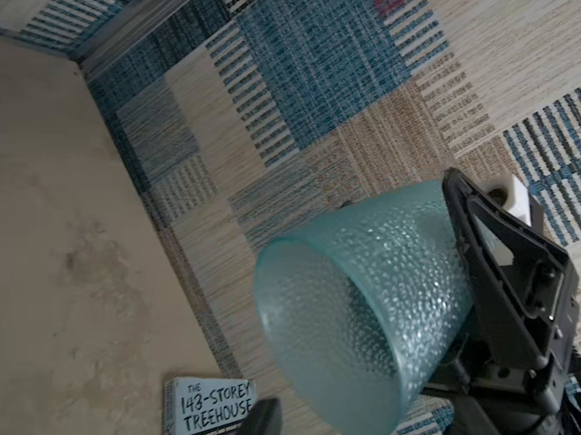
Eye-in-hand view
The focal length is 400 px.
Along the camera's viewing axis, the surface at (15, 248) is 485 mm out.
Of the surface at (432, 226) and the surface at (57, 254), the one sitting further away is the surface at (57, 254).
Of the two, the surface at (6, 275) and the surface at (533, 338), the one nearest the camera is the surface at (533, 338).
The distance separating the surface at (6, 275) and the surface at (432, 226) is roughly 449 mm.
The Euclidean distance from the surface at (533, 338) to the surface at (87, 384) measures 458 mm.
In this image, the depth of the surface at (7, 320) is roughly 448 mm.
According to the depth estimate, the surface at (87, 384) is 477 mm from the camera.
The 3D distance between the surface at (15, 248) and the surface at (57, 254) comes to 42 mm.
